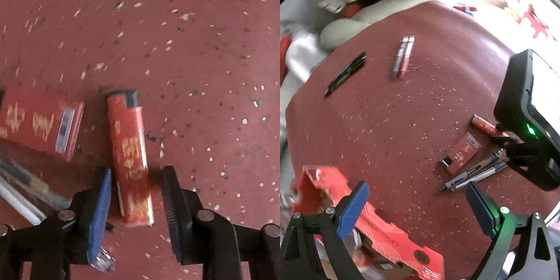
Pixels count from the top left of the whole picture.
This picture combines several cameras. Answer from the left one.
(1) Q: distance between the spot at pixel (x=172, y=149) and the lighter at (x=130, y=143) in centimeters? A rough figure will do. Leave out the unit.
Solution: 3
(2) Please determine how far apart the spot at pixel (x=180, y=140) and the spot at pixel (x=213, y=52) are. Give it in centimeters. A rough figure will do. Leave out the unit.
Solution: 8
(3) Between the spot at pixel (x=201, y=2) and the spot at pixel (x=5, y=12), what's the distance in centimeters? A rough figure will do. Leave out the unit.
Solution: 18
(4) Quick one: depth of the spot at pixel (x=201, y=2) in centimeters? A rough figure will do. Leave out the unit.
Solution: 16
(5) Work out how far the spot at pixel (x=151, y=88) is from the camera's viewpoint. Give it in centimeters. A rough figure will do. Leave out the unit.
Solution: 16
